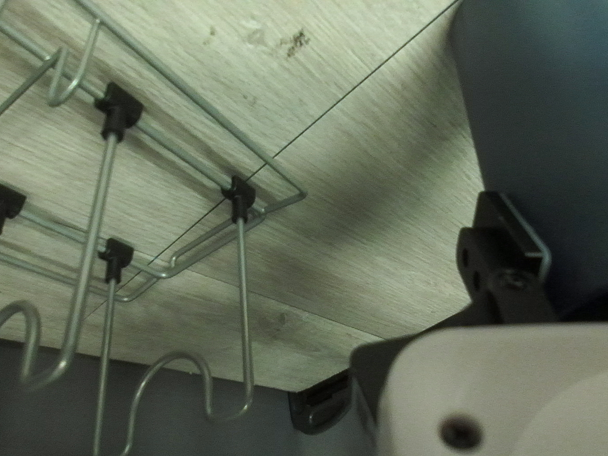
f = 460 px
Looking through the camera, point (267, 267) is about 13 inches away.
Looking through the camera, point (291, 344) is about 18 inches away.
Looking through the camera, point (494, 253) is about 5 inches away.
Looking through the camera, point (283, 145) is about 10 inches away.
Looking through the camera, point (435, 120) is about 10 inches away.
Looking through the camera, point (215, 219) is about 11 inches away.
